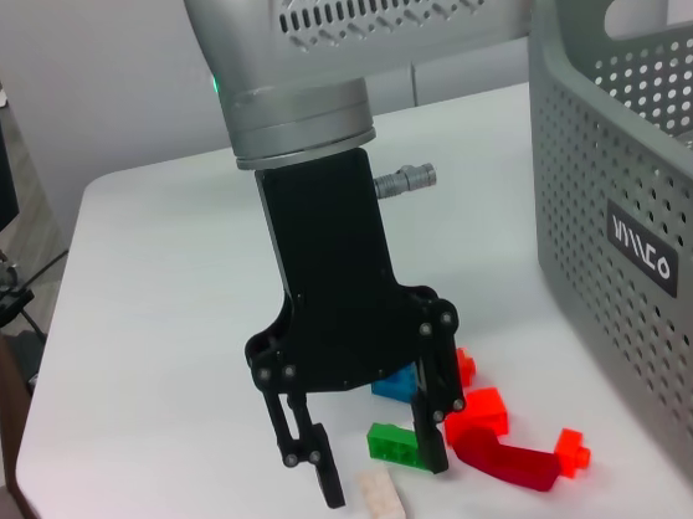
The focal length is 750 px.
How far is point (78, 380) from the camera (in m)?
0.471
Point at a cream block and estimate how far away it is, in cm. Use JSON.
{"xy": [381, 503], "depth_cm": 35.5}
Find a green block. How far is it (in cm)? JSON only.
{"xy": [398, 442], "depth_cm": 36.5}
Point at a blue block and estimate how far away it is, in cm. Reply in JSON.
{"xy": [401, 386], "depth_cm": 40.8}
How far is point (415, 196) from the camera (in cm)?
60.3
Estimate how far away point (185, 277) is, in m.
0.554
